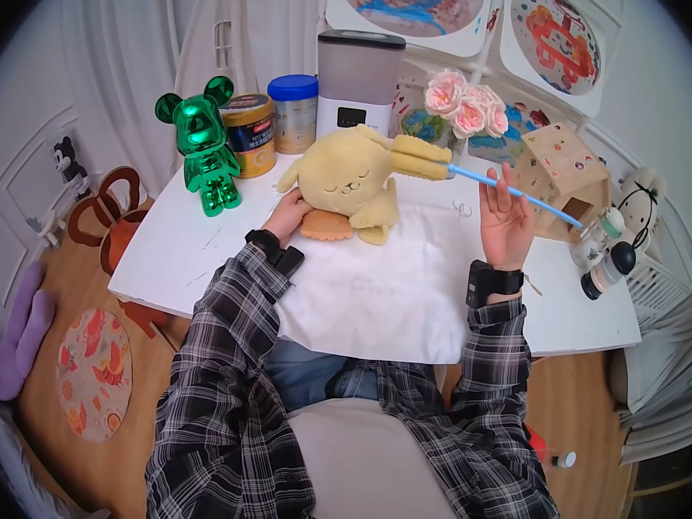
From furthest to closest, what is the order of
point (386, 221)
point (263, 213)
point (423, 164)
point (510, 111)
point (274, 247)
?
point (510, 111) → point (263, 213) → point (386, 221) → point (274, 247) → point (423, 164)

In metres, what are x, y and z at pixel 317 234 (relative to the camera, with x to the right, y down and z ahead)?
(-0.049, -0.044, 0.459)

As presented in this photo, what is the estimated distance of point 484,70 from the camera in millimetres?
574

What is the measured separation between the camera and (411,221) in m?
0.53

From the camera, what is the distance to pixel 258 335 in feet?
1.22

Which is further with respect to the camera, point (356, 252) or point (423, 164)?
point (356, 252)

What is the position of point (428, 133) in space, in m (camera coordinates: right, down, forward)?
(0.282, -0.433, 0.807)

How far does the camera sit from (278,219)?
42.6cm

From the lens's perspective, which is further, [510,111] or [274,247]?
[510,111]

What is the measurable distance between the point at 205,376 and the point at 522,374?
44.5cm

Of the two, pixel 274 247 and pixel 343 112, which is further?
pixel 343 112

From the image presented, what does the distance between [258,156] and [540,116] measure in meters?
0.96

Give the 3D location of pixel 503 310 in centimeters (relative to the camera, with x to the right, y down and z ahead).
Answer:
(22.7, 7.2, 32.9)

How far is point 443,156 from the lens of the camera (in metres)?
0.30

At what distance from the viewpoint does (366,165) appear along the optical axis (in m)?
0.39

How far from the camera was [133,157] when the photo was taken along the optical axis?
3.763ft

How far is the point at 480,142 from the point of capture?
2.642 ft

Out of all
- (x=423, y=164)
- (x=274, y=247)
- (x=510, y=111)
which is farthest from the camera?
(x=510, y=111)

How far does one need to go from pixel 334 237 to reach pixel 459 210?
29.7cm

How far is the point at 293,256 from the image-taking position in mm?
427

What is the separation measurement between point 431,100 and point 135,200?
4.300 ft

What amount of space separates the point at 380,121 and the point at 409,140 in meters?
0.27

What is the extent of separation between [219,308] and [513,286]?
418 mm
